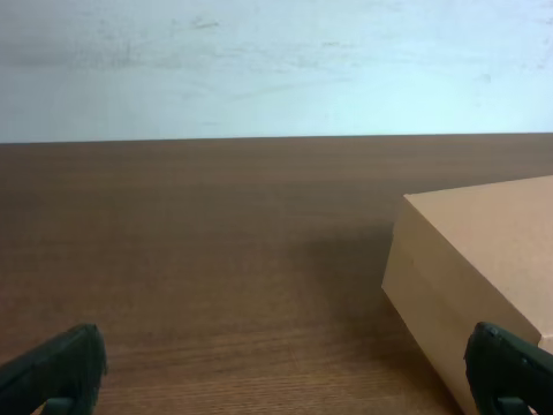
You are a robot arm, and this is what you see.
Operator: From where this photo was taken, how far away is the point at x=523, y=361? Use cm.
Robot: 7.1
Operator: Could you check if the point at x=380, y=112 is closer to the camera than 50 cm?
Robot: No.
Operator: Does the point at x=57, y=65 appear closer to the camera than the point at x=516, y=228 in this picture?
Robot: No.
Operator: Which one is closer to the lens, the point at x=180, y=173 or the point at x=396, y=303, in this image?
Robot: point at x=396, y=303
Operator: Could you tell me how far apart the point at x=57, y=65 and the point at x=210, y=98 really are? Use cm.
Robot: 21.8
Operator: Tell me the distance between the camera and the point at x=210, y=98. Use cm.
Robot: 58.7
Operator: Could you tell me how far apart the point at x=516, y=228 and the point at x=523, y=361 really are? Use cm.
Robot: 21.2
